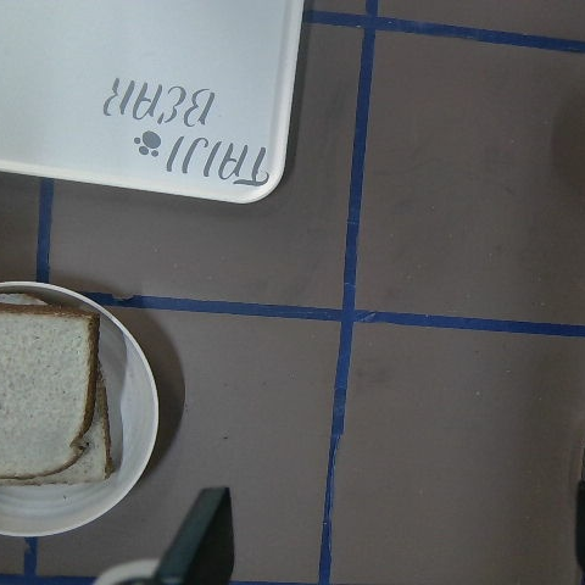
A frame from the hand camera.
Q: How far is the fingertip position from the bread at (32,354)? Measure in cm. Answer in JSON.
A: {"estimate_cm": 36.0}
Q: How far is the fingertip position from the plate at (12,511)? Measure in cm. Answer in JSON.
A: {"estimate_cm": 42.9}
